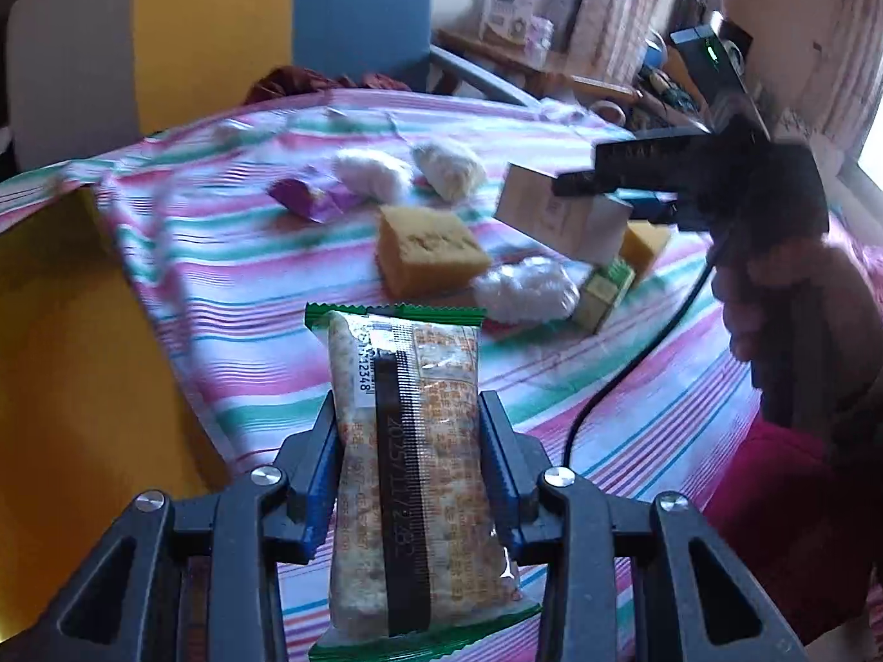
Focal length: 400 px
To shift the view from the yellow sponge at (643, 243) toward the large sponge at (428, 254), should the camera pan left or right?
left
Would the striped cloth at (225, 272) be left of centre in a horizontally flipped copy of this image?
no
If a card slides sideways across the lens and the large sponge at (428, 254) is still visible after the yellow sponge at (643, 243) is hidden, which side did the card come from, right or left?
right
